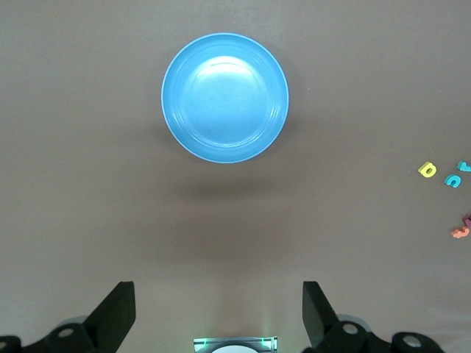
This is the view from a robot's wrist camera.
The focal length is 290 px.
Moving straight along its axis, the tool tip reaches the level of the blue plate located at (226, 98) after 310 mm.
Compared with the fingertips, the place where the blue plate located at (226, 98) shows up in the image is higher.
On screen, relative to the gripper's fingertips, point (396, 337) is lower.
